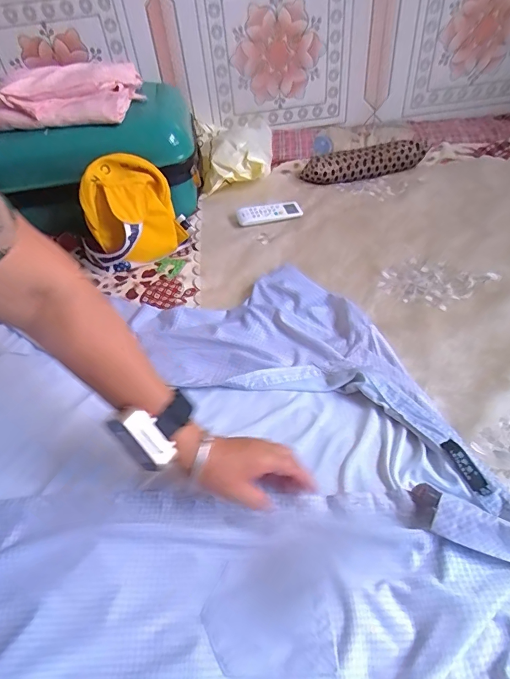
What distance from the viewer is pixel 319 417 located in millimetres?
527

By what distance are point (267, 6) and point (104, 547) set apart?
105.9 cm

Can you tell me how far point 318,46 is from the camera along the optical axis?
37.61 inches

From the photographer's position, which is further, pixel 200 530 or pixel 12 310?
pixel 200 530

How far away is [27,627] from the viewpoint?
0.388m

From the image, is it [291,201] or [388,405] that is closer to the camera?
[388,405]

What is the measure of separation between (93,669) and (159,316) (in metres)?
0.455

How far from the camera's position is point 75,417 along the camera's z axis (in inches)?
21.55

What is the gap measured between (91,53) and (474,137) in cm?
93.8

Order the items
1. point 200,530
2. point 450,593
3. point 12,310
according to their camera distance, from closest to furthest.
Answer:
point 12,310
point 450,593
point 200,530

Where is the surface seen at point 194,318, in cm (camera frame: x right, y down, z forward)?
(-9.6, -3.4, 66.9)

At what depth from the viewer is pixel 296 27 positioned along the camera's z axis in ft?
3.041

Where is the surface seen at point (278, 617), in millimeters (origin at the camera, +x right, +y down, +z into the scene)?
(21, 247, 374)

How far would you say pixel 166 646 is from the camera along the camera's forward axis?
14.45 inches

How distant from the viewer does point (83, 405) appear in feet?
1.836

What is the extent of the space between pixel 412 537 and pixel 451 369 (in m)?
0.245

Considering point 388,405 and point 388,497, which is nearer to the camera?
point 388,497

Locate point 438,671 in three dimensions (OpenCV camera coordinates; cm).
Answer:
(14.9, 27.1, 34.3)

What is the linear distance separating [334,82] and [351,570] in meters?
1.056

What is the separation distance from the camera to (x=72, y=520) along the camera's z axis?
44.6 cm

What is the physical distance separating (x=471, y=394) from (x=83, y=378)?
0.460 m

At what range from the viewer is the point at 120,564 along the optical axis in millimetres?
413

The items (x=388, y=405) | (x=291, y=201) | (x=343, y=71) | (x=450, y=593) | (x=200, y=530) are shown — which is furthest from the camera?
(x=343, y=71)
